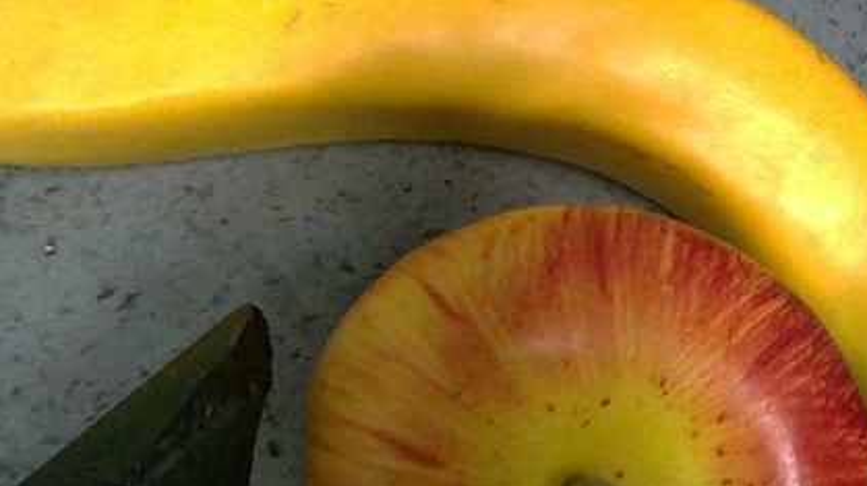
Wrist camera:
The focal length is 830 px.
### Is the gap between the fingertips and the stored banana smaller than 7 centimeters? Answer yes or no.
Yes

